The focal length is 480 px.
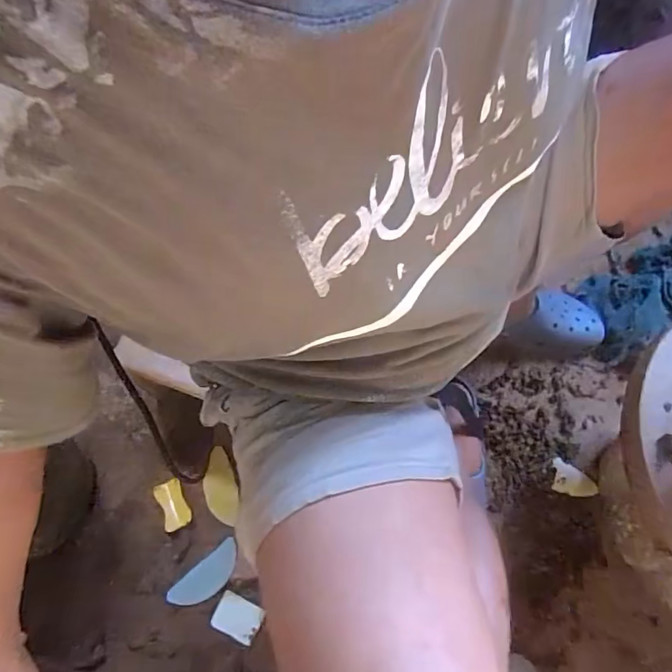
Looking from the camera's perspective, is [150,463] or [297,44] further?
[150,463]

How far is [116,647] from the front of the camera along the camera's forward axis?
633mm

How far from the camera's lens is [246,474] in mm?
434

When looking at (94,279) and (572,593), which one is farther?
(572,593)

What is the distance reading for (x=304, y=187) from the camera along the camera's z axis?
0.205 m

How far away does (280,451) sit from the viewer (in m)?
0.396

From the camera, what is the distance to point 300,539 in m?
0.336

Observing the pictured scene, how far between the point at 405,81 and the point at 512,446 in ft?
2.205

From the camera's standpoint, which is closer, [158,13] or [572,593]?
[158,13]

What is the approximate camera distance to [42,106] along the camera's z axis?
0.497ft

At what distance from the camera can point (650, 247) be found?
88.8 centimetres

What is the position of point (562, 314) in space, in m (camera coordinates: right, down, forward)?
(0.365, -0.034, 0.770)

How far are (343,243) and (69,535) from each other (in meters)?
0.683

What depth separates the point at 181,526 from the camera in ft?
2.299

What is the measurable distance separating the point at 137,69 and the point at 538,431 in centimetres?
75.6

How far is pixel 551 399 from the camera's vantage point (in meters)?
0.781

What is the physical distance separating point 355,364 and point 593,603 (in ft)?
1.853

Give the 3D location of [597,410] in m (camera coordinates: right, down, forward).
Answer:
(0.427, 0.122, 0.780)

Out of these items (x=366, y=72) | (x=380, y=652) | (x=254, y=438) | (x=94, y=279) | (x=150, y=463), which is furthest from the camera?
(x=150, y=463)

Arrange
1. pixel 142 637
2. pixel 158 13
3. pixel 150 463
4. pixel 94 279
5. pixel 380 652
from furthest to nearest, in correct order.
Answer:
pixel 150 463 > pixel 142 637 > pixel 380 652 > pixel 94 279 > pixel 158 13

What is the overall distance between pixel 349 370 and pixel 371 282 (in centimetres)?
11.8

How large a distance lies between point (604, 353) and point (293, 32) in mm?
810

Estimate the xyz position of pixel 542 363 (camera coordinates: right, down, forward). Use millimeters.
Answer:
(352, 46, 812)
